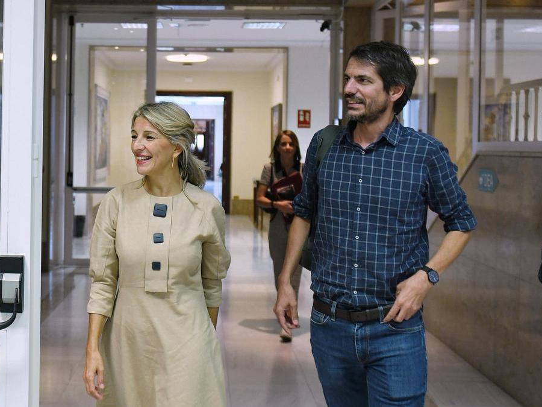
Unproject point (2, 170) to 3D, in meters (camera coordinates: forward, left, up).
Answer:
(2.11, 0.71, 0.09)

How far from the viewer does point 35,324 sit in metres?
2.20

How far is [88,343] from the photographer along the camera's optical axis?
2.35m

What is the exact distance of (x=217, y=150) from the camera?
24784 mm

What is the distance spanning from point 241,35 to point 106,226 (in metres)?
10.9

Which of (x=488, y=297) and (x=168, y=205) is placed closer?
(x=168, y=205)

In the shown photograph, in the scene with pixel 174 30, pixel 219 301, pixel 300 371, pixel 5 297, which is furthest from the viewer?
pixel 174 30

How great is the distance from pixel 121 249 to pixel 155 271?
0.12m

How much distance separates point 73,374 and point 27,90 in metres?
3.16

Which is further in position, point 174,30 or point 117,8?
point 174,30

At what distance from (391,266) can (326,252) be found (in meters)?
0.21

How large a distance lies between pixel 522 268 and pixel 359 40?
151 inches

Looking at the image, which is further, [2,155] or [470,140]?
[470,140]

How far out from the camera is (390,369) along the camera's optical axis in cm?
230

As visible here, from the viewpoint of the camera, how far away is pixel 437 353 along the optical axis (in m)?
5.71

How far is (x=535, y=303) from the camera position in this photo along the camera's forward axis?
4.44m

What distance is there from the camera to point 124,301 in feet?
7.75

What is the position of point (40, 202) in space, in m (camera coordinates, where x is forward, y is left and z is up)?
(2.21, 0.64, 0.00)

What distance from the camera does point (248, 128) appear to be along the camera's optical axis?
17806 millimetres

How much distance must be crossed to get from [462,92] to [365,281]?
4.01 m

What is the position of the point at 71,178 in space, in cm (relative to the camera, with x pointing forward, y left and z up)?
(929, 233, 29)

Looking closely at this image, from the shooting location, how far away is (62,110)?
30.2 ft

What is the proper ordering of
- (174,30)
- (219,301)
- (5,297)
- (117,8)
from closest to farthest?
(5,297) < (219,301) < (117,8) < (174,30)
